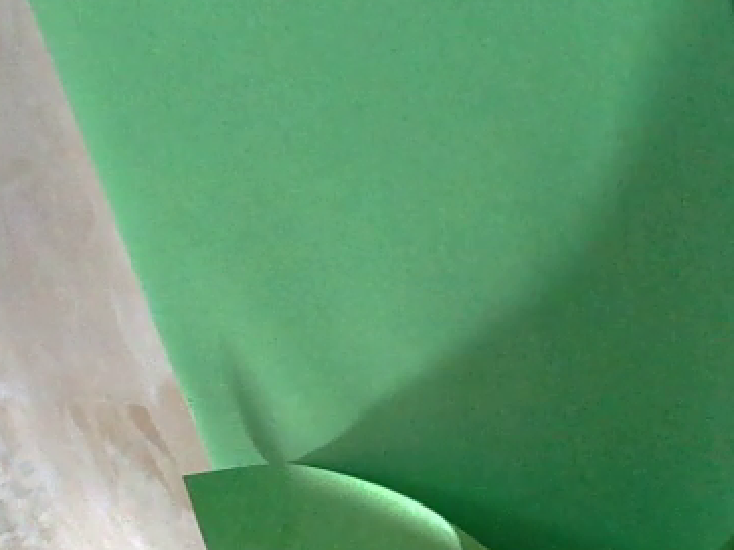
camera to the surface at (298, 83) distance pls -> Relative to the camera, the surface at (298, 83) sits at a depth of 8.3 centimeters.
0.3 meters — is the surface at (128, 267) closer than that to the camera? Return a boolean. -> True
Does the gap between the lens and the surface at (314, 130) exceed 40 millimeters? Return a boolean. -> True
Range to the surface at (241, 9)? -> The distance between the lens and the surface at (241, 9) is 8.7 centimeters.
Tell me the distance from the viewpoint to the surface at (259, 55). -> The distance between the lens and the surface at (259, 55) is 8.7 centimeters.
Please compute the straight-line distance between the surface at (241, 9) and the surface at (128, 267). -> Between the surface at (241, 9) and the surface at (128, 267), the distance is 5.8 centimeters.
